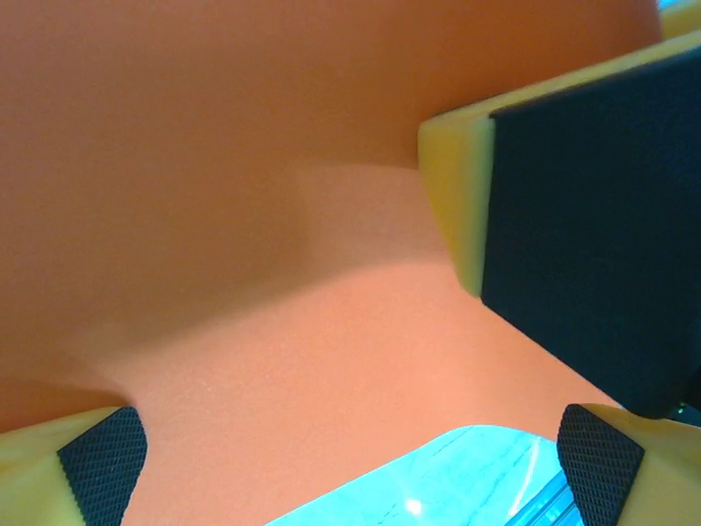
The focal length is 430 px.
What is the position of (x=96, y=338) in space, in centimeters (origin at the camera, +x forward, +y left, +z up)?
(8.3, 4.8, -1.4)

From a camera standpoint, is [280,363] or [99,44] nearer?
[99,44]

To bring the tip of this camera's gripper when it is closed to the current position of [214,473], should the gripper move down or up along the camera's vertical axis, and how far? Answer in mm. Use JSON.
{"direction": "down", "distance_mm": 18}

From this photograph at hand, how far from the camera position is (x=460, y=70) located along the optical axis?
11.7 cm

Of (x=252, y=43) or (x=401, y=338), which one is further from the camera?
(x=401, y=338)

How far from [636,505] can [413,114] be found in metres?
0.094

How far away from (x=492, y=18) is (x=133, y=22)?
0.093 meters

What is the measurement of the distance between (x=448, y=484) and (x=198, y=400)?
12.9 cm

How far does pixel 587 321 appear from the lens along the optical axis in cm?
6.6

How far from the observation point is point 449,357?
0.503ft

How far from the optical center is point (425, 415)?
0.513ft

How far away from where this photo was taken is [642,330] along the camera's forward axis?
61 mm

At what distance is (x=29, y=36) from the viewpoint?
0.213 ft

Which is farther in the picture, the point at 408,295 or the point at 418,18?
the point at 408,295

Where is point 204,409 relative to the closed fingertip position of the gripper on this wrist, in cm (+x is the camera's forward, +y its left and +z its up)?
(0.9, 3.4, 0.1)

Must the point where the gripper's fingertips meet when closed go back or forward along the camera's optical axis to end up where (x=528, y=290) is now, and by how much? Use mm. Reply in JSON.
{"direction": "back", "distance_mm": 21}

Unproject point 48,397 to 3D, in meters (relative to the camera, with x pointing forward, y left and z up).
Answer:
(0.081, 0.056, -0.025)

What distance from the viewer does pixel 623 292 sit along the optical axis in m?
0.060

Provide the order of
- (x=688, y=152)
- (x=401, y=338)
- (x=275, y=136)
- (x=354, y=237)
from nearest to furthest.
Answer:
(x=688, y=152)
(x=275, y=136)
(x=354, y=237)
(x=401, y=338)

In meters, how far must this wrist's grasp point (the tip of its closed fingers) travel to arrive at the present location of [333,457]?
0.049

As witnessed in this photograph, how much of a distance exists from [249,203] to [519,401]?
0.162 meters

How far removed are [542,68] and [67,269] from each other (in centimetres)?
13.6

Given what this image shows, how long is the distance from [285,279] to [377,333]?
0.125 feet

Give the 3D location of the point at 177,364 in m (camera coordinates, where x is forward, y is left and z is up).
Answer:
(0.095, 0.037, -0.022)

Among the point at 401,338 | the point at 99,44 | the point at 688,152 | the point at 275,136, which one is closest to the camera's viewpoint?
the point at 688,152

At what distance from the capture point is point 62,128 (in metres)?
0.070

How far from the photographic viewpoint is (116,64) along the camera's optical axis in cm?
7.2
